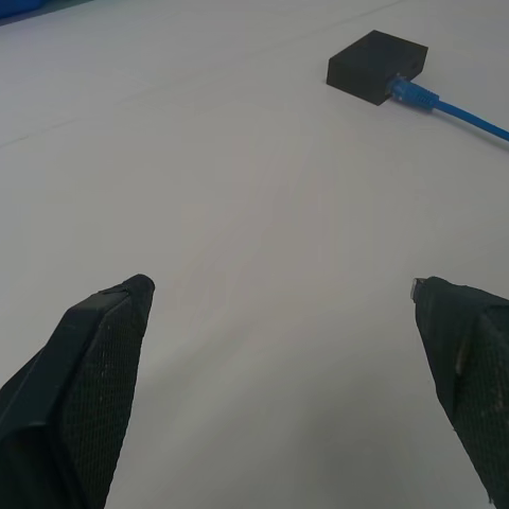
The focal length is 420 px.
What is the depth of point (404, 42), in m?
0.280
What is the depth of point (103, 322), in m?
0.073
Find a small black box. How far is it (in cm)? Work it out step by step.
Position in the image: (363, 69)
Edge pixels: (337, 55), (412, 79)
Apparent size = √((412 − 337)² + (79 − 55)²) = 79 px
True size ≈ 5.2 cm
Depth = focal length × true size / apparent size = 420 × 5.2 / 79 = 27.6 cm
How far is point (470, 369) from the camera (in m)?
0.075
